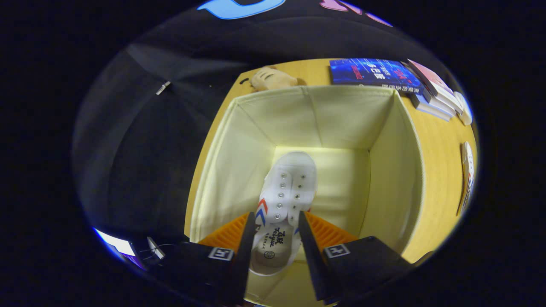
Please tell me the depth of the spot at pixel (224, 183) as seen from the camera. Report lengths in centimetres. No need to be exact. About 15 cm.
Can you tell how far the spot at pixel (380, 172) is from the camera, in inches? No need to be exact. It's about 6 in away.
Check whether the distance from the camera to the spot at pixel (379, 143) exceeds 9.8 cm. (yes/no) Yes.
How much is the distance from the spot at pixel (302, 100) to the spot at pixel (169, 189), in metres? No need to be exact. Best guess: 0.80 m.
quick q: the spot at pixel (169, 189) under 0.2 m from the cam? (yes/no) No.
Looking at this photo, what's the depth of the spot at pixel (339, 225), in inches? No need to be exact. The spot at pixel (339, 225) sits about 8 in away.
